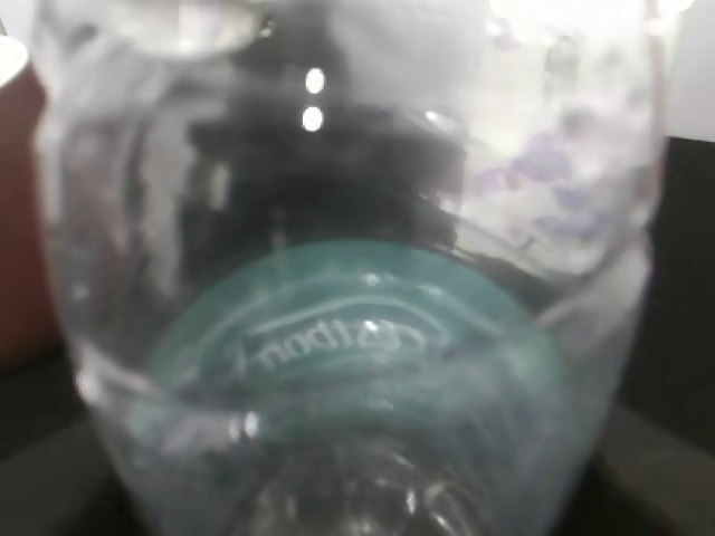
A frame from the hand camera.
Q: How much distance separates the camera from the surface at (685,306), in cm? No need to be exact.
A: 22 centimetres.
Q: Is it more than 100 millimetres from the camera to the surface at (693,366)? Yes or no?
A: Yes.
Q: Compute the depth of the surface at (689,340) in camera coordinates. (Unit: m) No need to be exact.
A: 0.21 metres.
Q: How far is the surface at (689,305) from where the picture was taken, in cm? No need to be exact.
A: 22 centimetres.
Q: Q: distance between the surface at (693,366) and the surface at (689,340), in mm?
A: 12 millimetres.
